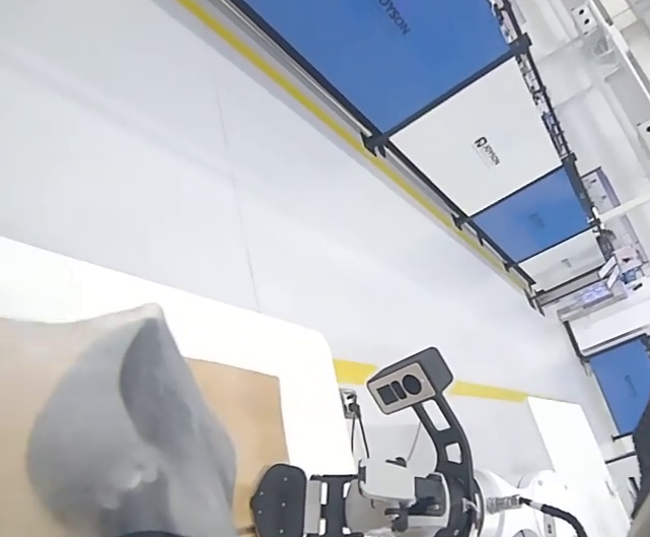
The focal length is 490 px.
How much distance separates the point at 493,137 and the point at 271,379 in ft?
11.047

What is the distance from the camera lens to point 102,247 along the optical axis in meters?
1.339

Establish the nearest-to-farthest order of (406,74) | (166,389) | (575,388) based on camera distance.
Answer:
(166,389), (406,74), (575,388)

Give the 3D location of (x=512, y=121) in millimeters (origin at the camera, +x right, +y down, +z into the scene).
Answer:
(1267, -1008, 3253)

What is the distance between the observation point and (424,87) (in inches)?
117.32

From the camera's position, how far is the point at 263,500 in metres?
0.339

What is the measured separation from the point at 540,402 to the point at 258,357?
123.9cm

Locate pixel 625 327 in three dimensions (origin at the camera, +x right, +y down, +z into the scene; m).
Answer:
(3.682, 0.690, 5.401)

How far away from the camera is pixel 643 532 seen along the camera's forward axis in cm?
6.5

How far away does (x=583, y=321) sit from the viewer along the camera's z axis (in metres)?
5.877

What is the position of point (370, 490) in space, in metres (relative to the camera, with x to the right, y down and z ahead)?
(0.025, 0.127, 0.264)

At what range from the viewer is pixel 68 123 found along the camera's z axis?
1.458m

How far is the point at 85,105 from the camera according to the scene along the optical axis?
1.536m

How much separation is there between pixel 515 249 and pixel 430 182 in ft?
5.262

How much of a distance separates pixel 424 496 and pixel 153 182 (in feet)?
4.819

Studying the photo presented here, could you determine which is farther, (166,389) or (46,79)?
(46,79)

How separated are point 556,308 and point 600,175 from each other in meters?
1.771

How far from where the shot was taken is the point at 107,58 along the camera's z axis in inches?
67.35

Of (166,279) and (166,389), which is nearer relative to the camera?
(166,389)

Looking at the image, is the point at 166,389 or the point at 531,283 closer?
the point at 166,389

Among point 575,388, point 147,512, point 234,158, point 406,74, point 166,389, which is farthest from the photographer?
point 575,388

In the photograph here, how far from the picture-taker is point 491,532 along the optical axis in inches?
13.64

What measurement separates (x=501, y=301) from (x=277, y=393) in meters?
4.322
